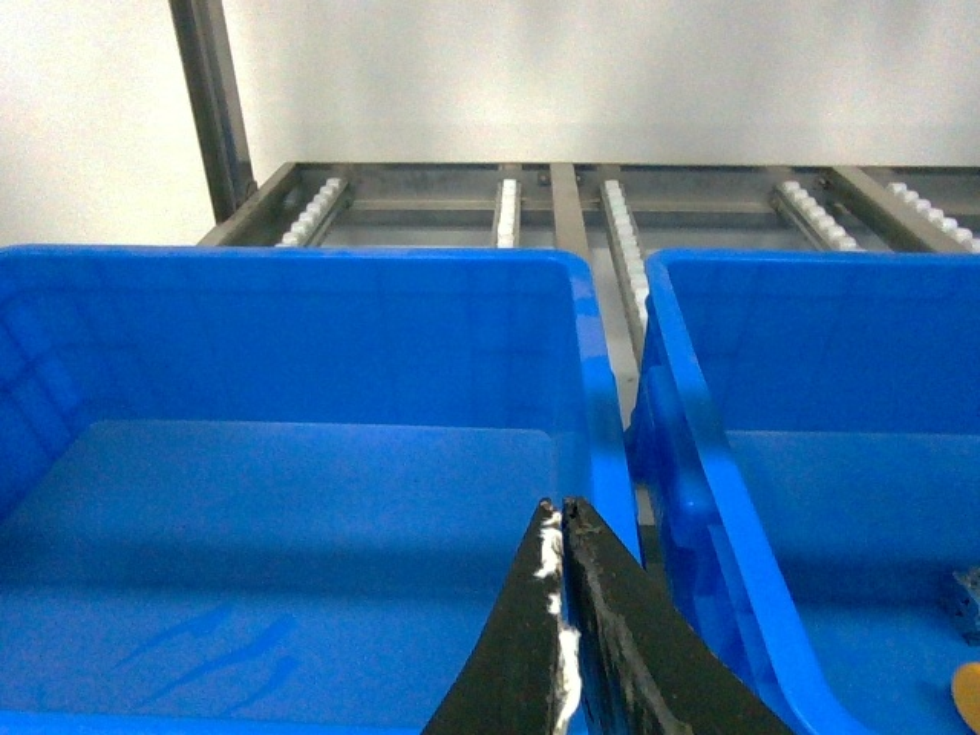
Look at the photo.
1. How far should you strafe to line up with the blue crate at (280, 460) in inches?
7.0 to the left
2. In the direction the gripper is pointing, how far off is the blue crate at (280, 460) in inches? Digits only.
12.0
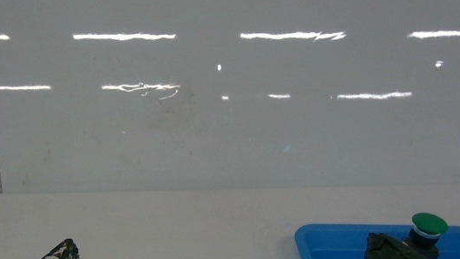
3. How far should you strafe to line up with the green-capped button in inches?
10.8 to the right
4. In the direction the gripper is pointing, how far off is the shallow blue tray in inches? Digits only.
11.3
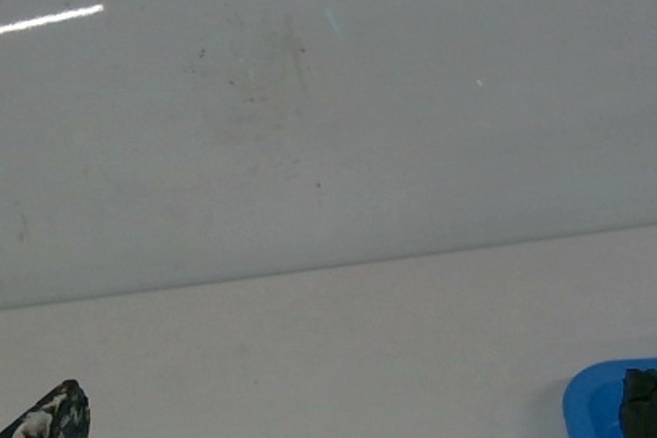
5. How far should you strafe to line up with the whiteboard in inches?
4.2 to the left
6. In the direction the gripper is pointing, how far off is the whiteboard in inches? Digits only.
16.9
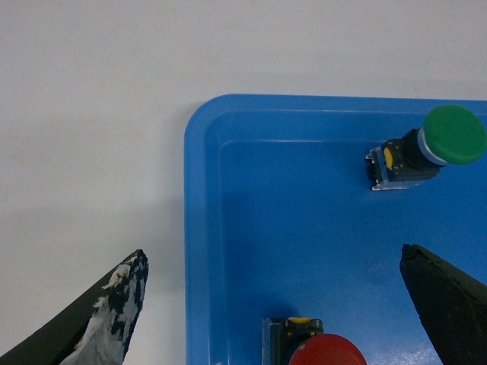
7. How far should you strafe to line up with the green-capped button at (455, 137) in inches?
4.4 to the right
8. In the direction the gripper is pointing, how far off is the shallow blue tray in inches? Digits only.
3.8
